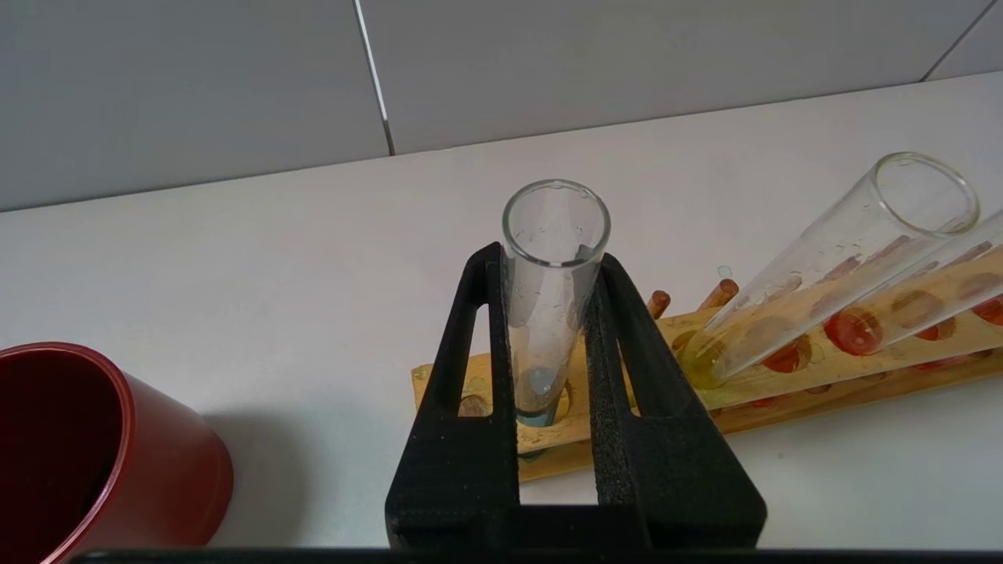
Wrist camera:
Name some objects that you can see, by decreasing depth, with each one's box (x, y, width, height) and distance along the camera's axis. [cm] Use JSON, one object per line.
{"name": "red cup", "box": [0, 342, 233, 222], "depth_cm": 22.6}
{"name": "wooden test tube rack", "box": [411, 282, 592, 199], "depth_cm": 18.3}

